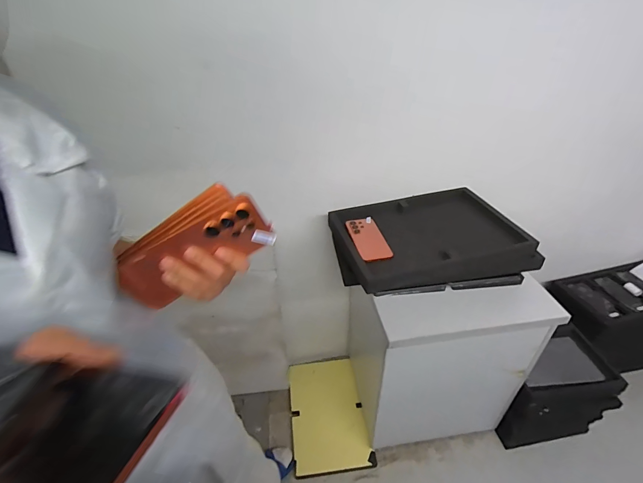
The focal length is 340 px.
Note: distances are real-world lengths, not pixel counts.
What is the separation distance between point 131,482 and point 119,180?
0.39m

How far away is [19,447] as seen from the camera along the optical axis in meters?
0.33

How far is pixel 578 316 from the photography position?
122.9 cm

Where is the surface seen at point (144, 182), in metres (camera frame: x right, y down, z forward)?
(-0.258, -0.086, 0.490)

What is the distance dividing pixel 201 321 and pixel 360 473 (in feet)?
2.32

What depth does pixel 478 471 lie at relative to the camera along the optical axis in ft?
3.49

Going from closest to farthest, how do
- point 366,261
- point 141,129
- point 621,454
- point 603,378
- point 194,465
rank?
point 141,129
point 194,465
point 366,261
point 603,378
point 621,454

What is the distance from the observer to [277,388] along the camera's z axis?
4.282 ft

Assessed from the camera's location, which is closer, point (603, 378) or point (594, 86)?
point (603, 378)

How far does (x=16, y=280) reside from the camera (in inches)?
10.29

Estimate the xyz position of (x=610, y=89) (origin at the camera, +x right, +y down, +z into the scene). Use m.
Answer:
(1.377, -0.725, 1.608)

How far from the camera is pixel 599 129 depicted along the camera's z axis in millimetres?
1622

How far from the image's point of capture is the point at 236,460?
0.68 meters

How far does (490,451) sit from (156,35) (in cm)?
142.1

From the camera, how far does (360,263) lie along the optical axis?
75.7 cm

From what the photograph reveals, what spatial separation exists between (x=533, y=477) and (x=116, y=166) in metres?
1.39

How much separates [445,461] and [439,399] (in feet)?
0.75

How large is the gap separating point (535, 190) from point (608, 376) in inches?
30.92

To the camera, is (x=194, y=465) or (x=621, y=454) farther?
(x=621, y=454)

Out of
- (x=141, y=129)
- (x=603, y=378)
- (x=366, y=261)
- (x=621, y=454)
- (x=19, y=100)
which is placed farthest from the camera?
(x=621, y=454)

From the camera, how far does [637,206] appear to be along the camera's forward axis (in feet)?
4.86

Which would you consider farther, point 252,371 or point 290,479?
point 252,371

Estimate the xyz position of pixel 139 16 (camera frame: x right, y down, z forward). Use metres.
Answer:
(-0.245, -0.302, 0.454)
